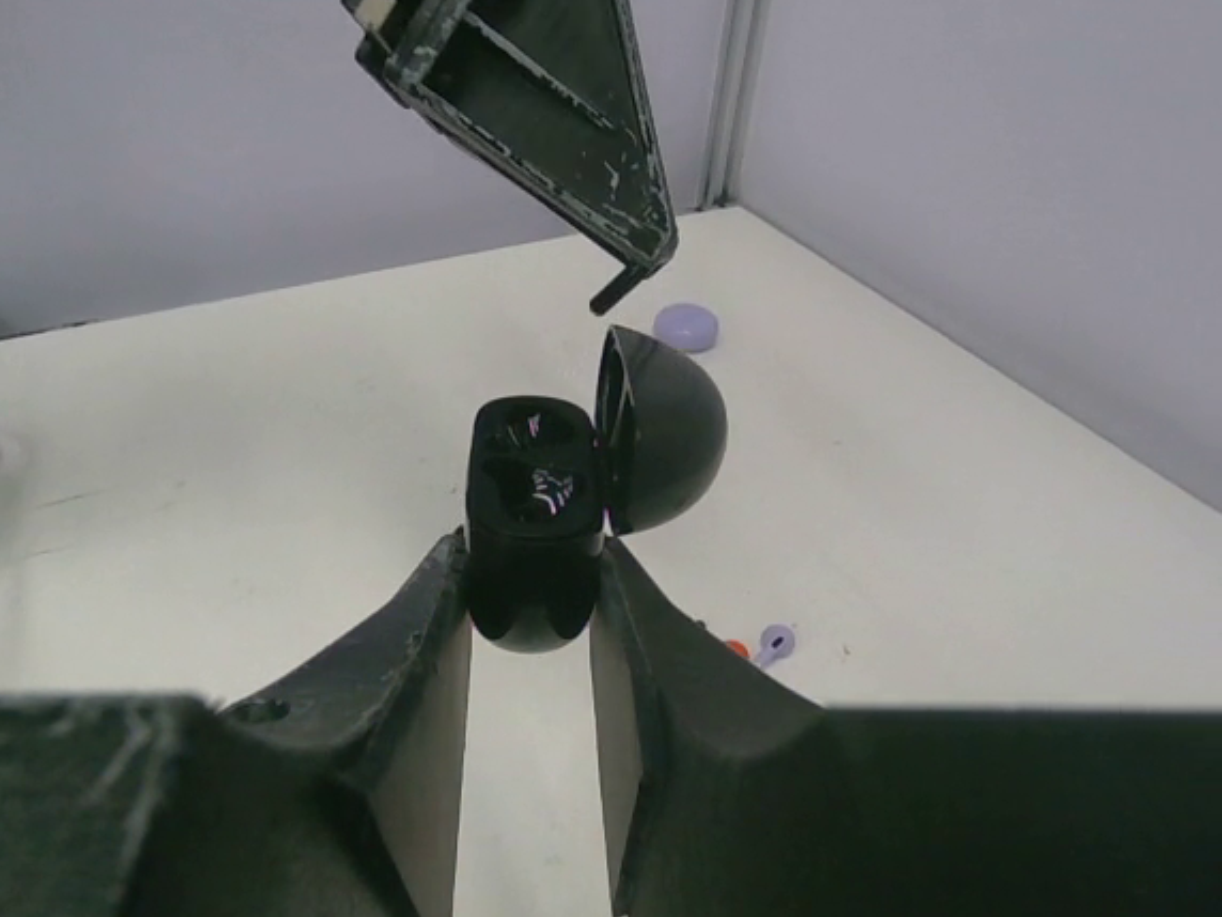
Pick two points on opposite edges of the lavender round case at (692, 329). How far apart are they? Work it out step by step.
Physical size: about 5.0 cm
Endpoints: (655, 314), (717, 339)
Size in the image = sqrt((717 - 655)^2 + (339 - 314)^2) = 67 px
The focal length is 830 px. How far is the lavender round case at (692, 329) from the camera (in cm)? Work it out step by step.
Depth = focal length * physical size / size in the image = 830 * 5.0 / 67 = 61.9 cm
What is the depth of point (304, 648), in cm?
40.9
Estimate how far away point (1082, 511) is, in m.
0.506
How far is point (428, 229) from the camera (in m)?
0.811
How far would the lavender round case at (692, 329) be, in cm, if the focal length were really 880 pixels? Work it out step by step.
Depth = focal length * physical size / size in the image = 880 * 5.0 / 67 = 65.7 cm
